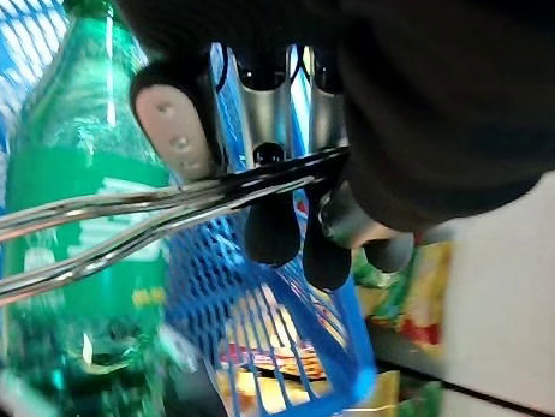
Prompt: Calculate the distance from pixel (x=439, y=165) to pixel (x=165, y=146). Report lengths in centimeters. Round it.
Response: 7 cm

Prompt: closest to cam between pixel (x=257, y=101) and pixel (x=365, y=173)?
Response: pixel (x=365, y=173)

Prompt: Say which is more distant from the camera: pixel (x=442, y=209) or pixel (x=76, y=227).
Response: pixel (x=76, y=227)

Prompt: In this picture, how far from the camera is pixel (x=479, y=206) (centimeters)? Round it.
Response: 7 cm

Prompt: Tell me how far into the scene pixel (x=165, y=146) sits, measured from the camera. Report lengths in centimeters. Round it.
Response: 10 cm

